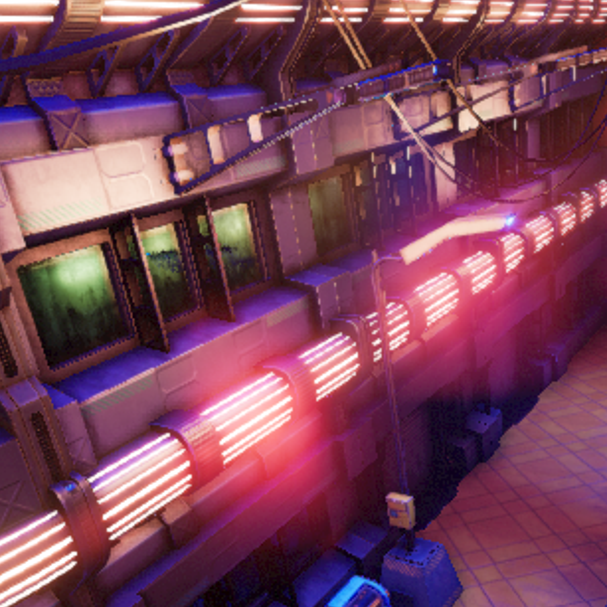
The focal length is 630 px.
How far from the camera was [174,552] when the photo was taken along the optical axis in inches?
290

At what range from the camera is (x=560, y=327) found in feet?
65.4

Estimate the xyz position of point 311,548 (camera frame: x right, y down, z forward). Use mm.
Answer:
(130, 4265, 10401)

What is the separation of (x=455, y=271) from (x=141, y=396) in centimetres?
689

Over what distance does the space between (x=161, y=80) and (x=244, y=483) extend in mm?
5173

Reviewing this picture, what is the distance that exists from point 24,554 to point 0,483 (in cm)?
67

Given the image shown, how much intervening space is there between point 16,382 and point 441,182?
9987 mm

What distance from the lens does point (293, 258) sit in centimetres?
967

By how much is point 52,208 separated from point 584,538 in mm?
10202

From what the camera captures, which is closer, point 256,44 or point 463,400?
point 256,44

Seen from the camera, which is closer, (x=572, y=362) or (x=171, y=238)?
(x=171, y=238)

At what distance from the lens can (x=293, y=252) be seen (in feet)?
31.7

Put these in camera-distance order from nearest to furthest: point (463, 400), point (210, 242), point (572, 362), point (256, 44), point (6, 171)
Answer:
point (6, 171), point (210, 242), point (256, 44), point (463, 400), point (572, 362)

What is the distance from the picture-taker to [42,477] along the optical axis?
5.44 meters

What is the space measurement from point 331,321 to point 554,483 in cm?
684

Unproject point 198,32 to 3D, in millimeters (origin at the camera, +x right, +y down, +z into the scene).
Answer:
(-1164, -2811, 7366)

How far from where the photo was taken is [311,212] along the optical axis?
33.5ft

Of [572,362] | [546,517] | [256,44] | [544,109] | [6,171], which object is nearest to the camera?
[6,171]

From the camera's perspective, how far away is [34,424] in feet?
17.9

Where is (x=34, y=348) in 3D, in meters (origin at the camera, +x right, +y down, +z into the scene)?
(-2.82, 0.50, 6.43)

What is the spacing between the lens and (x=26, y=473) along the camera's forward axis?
5339 millimetres

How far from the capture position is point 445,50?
12.8 meters

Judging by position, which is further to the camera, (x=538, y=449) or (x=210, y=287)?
(x=538, y=449)
